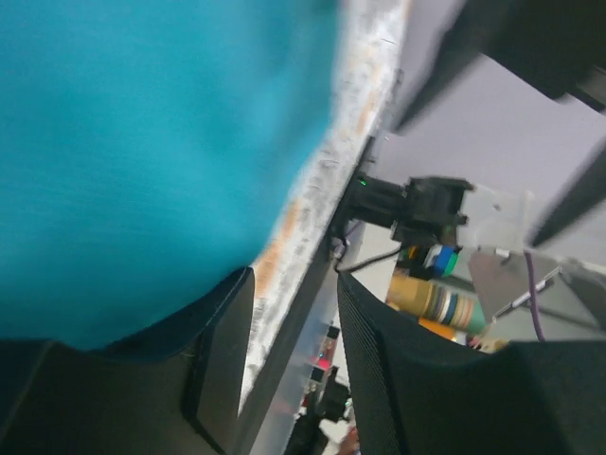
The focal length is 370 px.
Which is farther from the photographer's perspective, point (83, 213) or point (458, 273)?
point (458, 273)

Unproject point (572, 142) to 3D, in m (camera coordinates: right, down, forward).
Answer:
(0.483, -0.154, 0.639)

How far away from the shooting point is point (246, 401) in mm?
307

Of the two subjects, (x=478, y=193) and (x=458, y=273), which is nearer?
(x=478, y=193)

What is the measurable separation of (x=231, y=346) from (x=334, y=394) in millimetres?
1051

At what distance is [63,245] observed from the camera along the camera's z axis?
0.081 m

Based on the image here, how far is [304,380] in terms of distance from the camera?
0.704 metres

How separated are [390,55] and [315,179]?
30.1 cm

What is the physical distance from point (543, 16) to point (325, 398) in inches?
41.43

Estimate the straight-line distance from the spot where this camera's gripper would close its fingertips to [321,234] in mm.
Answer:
259

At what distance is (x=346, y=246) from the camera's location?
1.815 feet

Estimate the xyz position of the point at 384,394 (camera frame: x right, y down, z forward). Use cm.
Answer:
(1.5, 2.8, 6.3)

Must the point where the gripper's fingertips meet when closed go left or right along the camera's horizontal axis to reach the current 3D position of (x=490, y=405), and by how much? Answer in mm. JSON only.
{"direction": "right", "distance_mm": 20}

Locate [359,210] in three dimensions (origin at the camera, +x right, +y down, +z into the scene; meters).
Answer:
(0.086, -0.027, 0.499)

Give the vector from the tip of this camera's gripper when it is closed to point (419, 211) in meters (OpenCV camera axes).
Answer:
(0.153, -0.041, 0.303)

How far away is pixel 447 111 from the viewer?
0.676 metres

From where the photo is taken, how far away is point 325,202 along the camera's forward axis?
371mm

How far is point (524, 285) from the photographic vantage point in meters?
0.837

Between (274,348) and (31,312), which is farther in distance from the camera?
(274,348)

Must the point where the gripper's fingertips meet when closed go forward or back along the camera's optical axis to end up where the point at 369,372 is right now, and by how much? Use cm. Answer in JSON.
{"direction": "back", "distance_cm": 7.4}

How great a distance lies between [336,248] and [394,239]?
0.078 meters

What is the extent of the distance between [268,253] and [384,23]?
302mm

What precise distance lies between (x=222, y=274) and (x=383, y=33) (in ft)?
1.231

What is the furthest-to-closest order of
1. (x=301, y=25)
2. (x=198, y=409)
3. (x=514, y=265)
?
(x=514, y=265) → (x=301, y=25) → (x=198, y=409)

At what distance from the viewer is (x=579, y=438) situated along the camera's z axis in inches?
1.11

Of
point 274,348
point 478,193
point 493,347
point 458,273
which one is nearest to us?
point 274,348

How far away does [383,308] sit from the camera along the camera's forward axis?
9.9 centimetres
